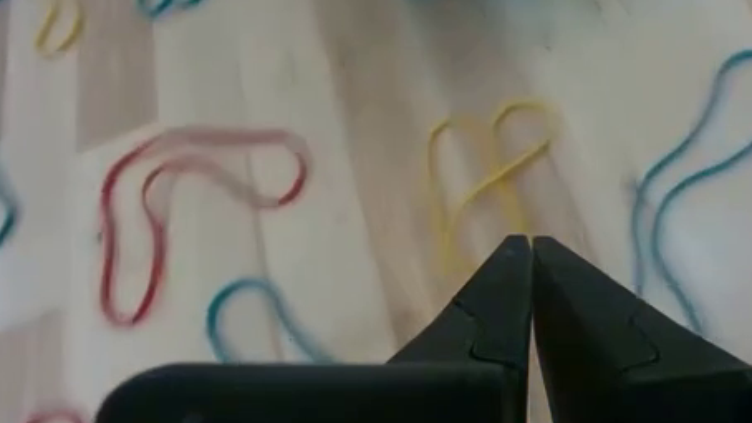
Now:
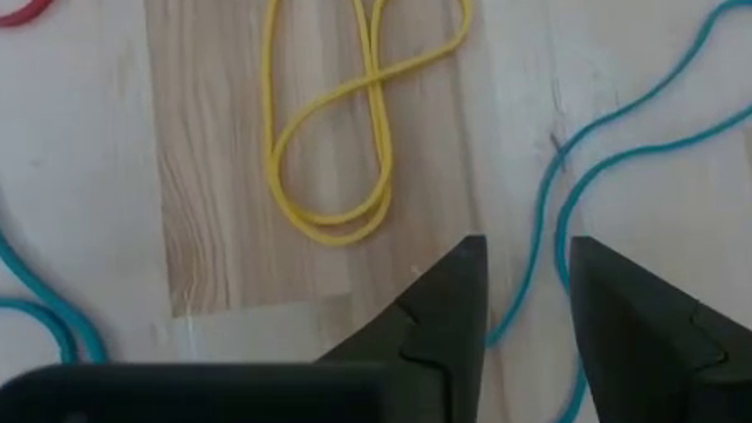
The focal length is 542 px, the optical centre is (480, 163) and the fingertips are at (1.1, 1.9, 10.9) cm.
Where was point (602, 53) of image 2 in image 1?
[648, 119]
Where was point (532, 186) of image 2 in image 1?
[624, 220]
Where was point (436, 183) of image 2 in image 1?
[556, 233]
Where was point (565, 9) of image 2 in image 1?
[614, 98]
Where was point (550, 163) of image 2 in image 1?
[633, 200]
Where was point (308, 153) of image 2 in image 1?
[466, 237]
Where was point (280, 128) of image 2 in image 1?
[447, 221]
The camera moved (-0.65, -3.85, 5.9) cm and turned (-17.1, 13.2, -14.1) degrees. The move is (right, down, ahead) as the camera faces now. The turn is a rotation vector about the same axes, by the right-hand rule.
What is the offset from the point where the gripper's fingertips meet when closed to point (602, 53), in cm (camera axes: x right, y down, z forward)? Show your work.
Match in image 1: (648, 119)
Lens distortion: small
Corrected for the turn = (648, 119) rotated by (17.1, -13.2, 14.1) degrees = (550, -17)
Parallax in y = -17 - 53 = -70 px
Pixels from centre = -17 - 163 = -180 px
Depth = (focal length * move down - pixels from centre * move ahead) / parallax = (542 * (-3.85) - (-180) * 5.9) / (-70) = (-2086.7 - (-1062)) / (-70) = -1024.7 / (-70) = 14.6 cm
Right of the camera = (x - centre x) * depth / focal length = (602 - 480) * 14.6 / 542 = 3.3 cm
Down from the camera = (y - centre y) * depth / focal length = (53 - 163) * 14.6 / 542 = -3.0 cm
From the fingertips = (right, down, depth) - fingertips = (3.3, -3.0, 14.6) - (1.1, 1.9, 10.9) = (2.2, -4.9, 3.7) cm
Would the fingertips close on that exact spot? no
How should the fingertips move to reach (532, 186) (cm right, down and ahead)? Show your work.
Match in image 1: (624, 220)
Lens distortion: small
Corrected for the turn = (624, 220) rotated by (17.1, -13.2, 14.1) degrees = (499, 76)
Parallax in y = 76 - 186 = -110 px
Pixels from centre = 76 - 163 = -87 px
Depth = (focal length * move down - pixels from centre * move ahead) / parallax = (542 * (-3.85) - (-87) * 5.9) / (-110) = (-2086.7 - (-513.3)) / (-110) = -1573.4 / (-110) = 14.3 cm
Right of the camera = (x - centre x) * depth / focal length = (532 - 480) * 14.3 / 542 = 1.4 cm
Down from the camera = (y - centre y) * depth / focal length = (186 - 163) * 14.3 / 542 = 0.6 cm
From the fingertips = (right, down, depth) - fingertips = (1.4, 0.6, 14.3) - (1.1, 1.9, 10.9) = (0.3, -1.3, 3.4) cm
Would the fingertips close on that exact spot? no
